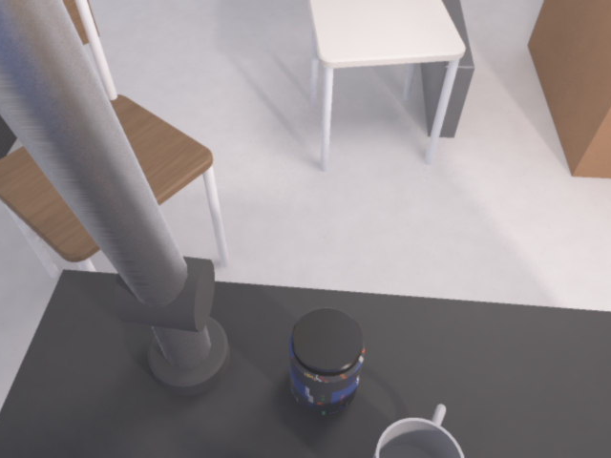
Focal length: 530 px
### In this picture, how far from the camera is the mug at <418, 439> in mm? Reply in plain English.
596 millimeters or so.

### What's the depth to the spot at <527, 36> in mm? Reply in plain English.
That's 2475 millimeters.

### Using depth, how far is the spot at <527, 36> from the mug at <418, 439> in mm? Reply in plain English.
I get 2356 millimeters.

### distance camera the spot at <90, 37>
(in mm) Reply in plain English.
I'd say 1289 millimeters.

### The spot at <114, 176> closer than 190 millimeters to the lens? Answer yes or no.
no

### Determine the distance from the spot at <433, 189> to the spot at <114, 176>. (in mm) Reply in plain English.
Around 1624 millimeters, point to point.

### Is the spot at <600, 135> at less than 2600 millimeters from the camera? Answer yes or no.
yes

